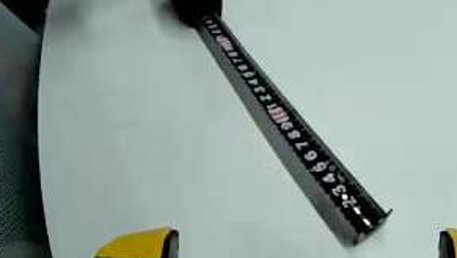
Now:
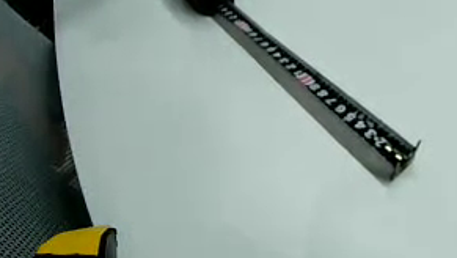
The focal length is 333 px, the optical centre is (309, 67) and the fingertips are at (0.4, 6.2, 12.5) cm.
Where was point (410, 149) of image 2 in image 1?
[381, 215]
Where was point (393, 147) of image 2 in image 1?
[362, 209]
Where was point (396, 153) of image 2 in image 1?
[364, 217]
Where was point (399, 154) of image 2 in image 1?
[368, 219]
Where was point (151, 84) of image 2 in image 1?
[121, 99]
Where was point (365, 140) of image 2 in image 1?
[331, 198]
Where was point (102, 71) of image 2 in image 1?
[78, 79]
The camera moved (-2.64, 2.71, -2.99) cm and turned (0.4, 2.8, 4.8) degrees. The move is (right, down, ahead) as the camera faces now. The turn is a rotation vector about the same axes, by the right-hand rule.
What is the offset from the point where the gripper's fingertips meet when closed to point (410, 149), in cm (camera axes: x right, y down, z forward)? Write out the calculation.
In image 1: (381, 215)
Lens distortion: too large to triangulate
Depth ≈ 20.2 cm
Right of the camera ≈ 6.5 cm
Down from the camera ≈ 5.3 cm
Offset = (right, down, depth) − fingertips = (6.5, 5.3, 20.2) − (0.4, 6.2, 12.5) = (6.1, -0.9, 7.7) cm
Is that point where the fingertips would close? no
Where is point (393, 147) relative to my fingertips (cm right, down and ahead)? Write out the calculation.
In image 1: (362, 209)
Lens distortion: too large to triangulate
Depth ≈ 20.6 cm
Right of the camera ≈ 5.4 cm
Down from the camera ≈ 5.1 cm
Offset = (right, down, depth) − fingertips = (5.4, 5.1, 20.6) − (0.4, 6.2, 12.5) = (5.0, -1.1, 8.1) cm
Is that point where the fingertips would close? no
